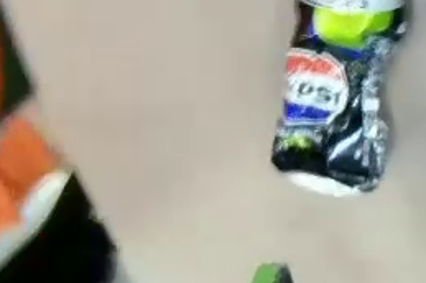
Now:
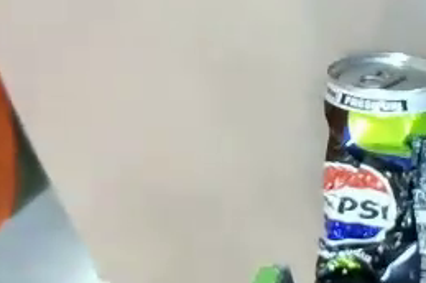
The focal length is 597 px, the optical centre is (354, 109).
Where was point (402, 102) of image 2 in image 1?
[362, 1]
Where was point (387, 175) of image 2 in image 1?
[342, 64]
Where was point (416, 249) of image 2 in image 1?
[361, 132]
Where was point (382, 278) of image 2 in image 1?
[329, 157]
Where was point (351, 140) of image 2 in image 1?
[314, 32]
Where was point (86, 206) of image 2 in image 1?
[62, 81]
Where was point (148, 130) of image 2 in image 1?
[131, 12]
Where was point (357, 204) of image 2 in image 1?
[314, 89]
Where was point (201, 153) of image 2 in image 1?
[178, 35]
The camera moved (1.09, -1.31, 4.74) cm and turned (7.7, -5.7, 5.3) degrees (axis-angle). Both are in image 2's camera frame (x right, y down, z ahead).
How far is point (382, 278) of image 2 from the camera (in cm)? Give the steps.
Same point in image 1: (329, 157)
Lens distortion: too large to triangulate
Depth ≈ 28.0 cm
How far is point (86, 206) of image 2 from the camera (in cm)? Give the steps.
Same point in image 1: (62, 81)
Lens distortion: too large to triangulate
Depth ≈ 38.6 cm
